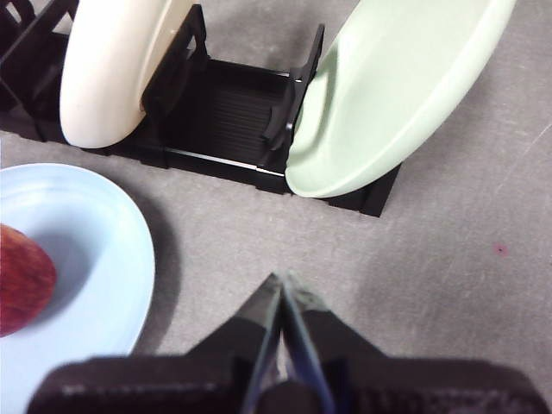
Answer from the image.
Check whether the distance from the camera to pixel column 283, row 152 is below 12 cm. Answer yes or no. No
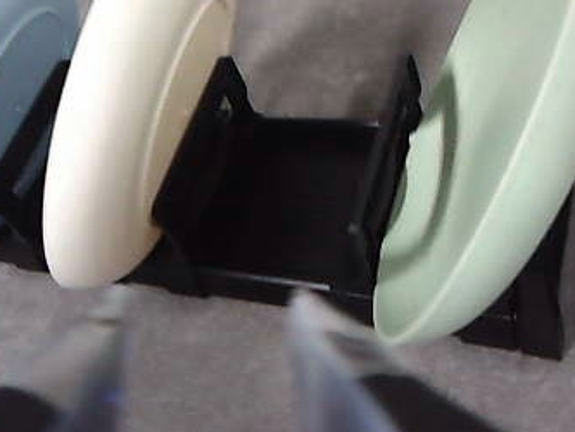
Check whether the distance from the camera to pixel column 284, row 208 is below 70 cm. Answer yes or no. Yes
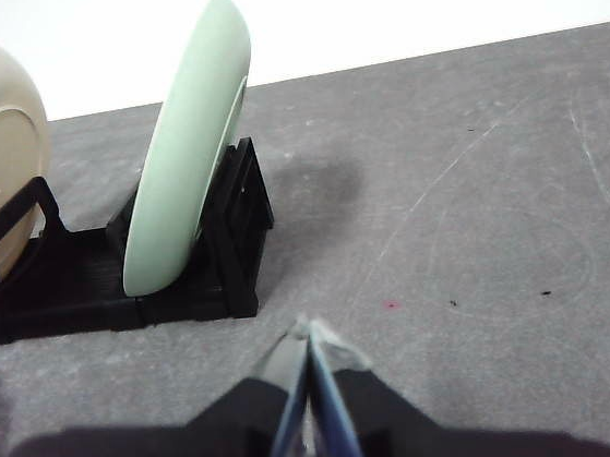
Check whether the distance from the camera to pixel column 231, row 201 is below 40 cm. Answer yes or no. Yes
